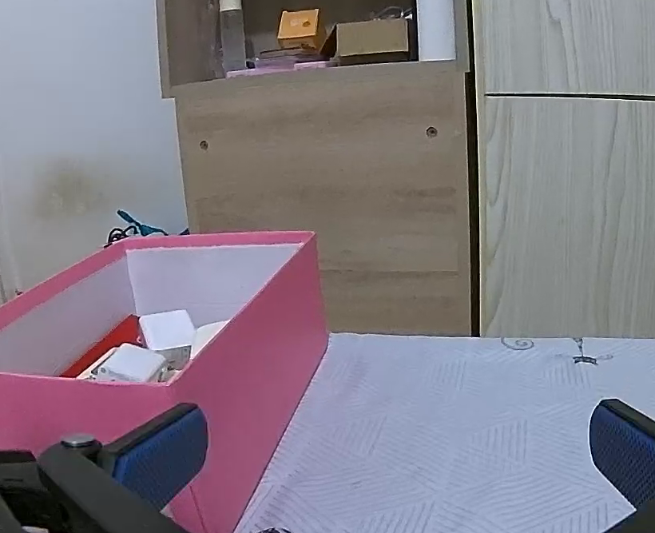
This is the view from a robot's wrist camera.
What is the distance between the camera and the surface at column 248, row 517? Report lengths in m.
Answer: 0.334
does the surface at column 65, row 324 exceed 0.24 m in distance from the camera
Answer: yes
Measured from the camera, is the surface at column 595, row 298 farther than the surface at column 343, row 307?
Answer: no
